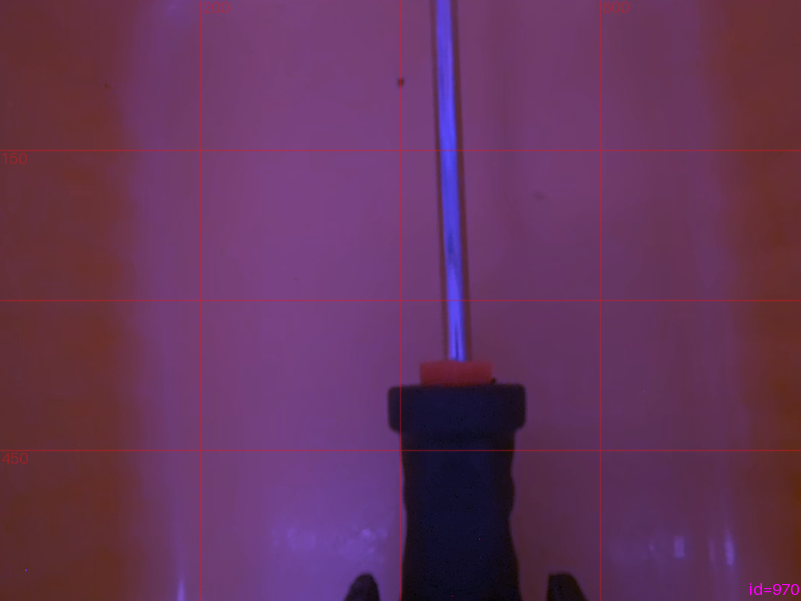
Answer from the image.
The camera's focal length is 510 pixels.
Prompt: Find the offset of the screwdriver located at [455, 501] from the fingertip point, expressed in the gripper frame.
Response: 0.0 inches to the left, 1.0 inches up, 0.1 inches back

